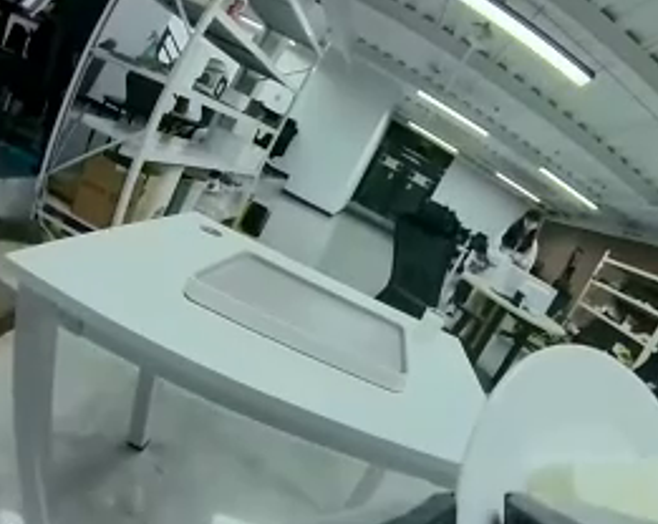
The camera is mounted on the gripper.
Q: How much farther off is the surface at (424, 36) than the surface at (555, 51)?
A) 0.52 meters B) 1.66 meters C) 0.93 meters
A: B)
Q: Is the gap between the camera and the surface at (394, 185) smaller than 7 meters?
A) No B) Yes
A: B)
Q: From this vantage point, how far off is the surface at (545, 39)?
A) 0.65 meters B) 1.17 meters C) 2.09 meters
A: C)
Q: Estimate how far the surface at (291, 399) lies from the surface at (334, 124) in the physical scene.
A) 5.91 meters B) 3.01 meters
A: A)
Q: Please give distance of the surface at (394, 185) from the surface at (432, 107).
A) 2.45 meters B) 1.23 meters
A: B)
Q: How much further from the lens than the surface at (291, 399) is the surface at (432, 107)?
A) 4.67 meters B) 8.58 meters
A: A)
